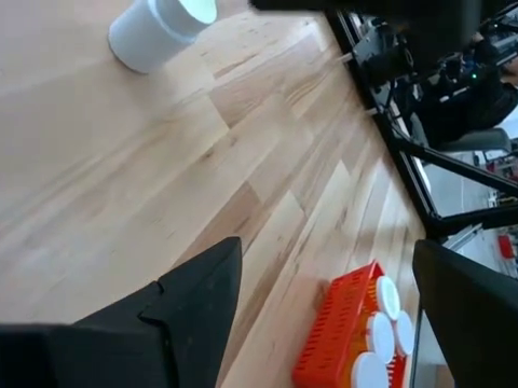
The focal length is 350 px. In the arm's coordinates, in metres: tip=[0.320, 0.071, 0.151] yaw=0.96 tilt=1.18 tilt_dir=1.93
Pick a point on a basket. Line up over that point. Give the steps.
Basket: pixel (350, 305)
Going straight down, the gripper lands at: (90, 315)
Gap right in the image ≈ 0.219 m
Gap up in the image ≈ 0.038 m
Image right, in the arm's axes = (cos(yaw), sin(yaw)) = (cos(0.96), sin(0.96)) = (0.574, 0.819)
Image up, in the arm's axes = (-sin(yaw), cos(yaw)) = (-0.819, 0.574)
Move = gap right × image right + gap up × image up = 0.219 × (0.574, 0.819) + 0.038 × (-0.819, 0.574) = (0.095, 0.201) m
Goal = tip + move = (0.320, 0.071) + (0.095, 0.201) = (0.415, 0.272) m
Length of the move = √(0.095² + 0.201²) = 0.222 m
Already lined up (within 0.02 m)? 0.222 ≥ 0.02, so no
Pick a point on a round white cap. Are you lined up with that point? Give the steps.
Round white cap: pixel (386, 289)
Going straight down, the gripper lands at: (90, 315)
Gap right in the image ≈ 0.248 m
Gap up in the image ≈ 0.055 m
Image right, in the arm's axes = (cos(yaw), sin(yaw)) = (cos(0.96), sin(0.96)) = (0.574, 0.819)
Image up, in the arm's axes = (-sin(yaw), cos(yaw)) = (-0.819, 0.574)
Move = gap right × image right + gap up × image up = 0.248 × (0.574, 0.819) + 0.055 × (-0.819, 0.574) = (0.097, 0.235) m
Goal = tip + move = (0.320, 0.071) + (0.097, 0.235) = (0.417, 0.306) m
Length of the move = √(0.097² + 0.235²) = 0.254 m
Lined up (within 0.02 m)? 0.254 ≥ 0.02, so no
